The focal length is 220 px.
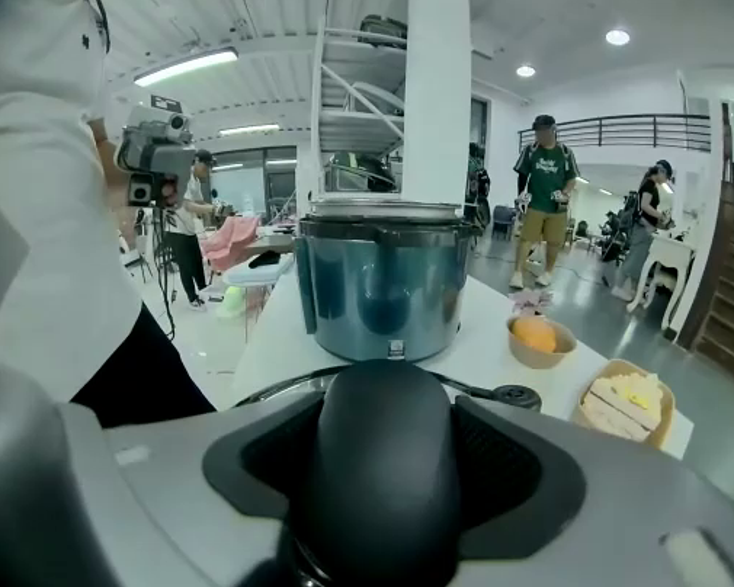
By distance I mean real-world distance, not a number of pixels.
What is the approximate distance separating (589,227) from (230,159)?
10.52 metres

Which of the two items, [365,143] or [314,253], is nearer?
[314,253]

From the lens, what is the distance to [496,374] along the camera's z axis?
26.6cm

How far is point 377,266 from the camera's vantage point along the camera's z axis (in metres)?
0.23

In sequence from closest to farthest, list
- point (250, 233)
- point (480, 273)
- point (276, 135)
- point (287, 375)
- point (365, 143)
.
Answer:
point (287, 375) < point (365, 143) < point (480, 273) < point (250, 233) < point (276, 135)

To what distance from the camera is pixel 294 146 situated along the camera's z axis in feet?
17.43

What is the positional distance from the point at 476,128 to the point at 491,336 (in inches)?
300.66

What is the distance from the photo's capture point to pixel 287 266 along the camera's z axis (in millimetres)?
1080

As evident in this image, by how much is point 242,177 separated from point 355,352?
7123 millimetres

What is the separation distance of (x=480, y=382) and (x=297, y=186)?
6.26 metres

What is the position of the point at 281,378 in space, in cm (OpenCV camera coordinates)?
(-11.7, 11.4, 28.1)

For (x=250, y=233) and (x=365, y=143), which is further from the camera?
(x=250, y=233)

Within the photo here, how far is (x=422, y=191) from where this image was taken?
92.4 cm

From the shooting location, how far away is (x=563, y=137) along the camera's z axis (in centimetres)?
395.3

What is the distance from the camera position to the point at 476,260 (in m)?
3.00

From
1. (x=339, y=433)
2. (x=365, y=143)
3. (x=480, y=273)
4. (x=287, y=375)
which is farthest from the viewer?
(x=480, y=273)

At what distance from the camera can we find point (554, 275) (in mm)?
2345

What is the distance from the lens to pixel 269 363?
307 mm

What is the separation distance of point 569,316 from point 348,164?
6.738 ft

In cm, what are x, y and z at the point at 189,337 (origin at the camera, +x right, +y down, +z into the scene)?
(-157.3, 38.5, 167.6)

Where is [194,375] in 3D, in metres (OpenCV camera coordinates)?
(-1.196, 0.554, 1.275)

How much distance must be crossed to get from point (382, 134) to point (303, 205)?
4.80 m
